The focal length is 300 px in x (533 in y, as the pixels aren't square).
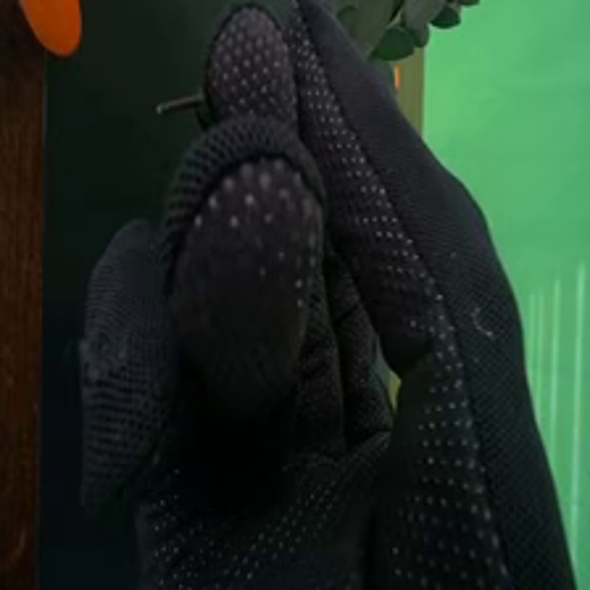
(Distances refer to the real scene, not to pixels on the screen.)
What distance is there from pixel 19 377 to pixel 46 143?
0.119 feet

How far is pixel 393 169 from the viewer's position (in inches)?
2.60

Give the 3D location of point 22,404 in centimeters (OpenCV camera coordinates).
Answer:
(-7.4, 1.7, 7.9)

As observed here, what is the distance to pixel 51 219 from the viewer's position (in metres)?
0.08

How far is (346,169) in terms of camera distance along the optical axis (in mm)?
68

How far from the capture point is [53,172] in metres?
0.08

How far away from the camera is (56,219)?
8.2 cm

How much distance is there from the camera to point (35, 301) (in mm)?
80

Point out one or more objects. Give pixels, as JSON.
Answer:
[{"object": "leafy stem", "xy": [393, 43]}]

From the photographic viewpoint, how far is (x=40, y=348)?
81 mm

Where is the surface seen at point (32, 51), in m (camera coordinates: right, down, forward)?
(-0.070, -0.036, 0.078)

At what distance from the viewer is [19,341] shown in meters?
0.08
